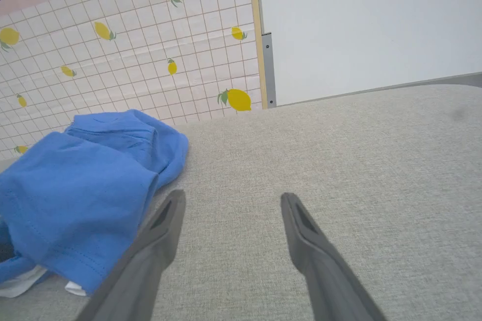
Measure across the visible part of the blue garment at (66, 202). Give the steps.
Physical size ≈ 17.7 cm
Edge pixels: (16, 276), (130, 110)
Size in the image = √((130 − 16)² + (276 − 110)²) = 201 px
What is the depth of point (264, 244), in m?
0.181
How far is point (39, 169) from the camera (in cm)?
18.1
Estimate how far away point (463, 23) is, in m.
0.871
